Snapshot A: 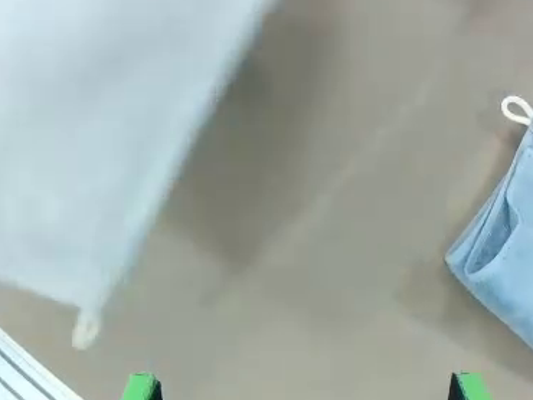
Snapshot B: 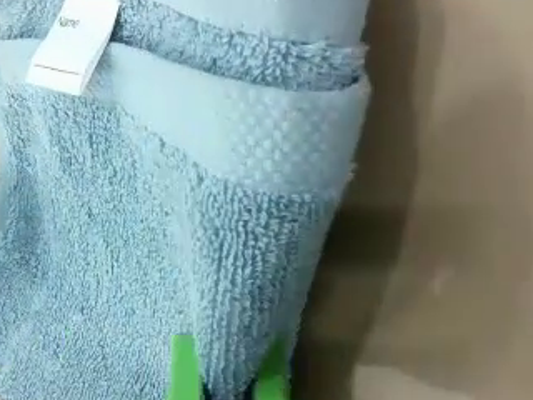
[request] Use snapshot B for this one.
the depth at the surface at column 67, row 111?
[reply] Close to 7.0in.
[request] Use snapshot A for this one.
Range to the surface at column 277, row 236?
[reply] About 17.2in.
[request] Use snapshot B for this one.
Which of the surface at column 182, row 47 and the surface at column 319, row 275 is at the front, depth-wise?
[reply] The surface at column 182, row 47 is closer to the camera.
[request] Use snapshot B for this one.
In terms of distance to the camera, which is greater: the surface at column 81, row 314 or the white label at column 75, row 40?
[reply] The surface at column 81, row 314.
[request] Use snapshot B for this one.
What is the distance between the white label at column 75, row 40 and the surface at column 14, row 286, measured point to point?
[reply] Somewhere around 4.2in.
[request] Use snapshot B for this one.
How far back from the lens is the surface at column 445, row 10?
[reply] Somewhere near 4.5in.
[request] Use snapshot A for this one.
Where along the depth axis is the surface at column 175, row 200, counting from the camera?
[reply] Around 17.8in.
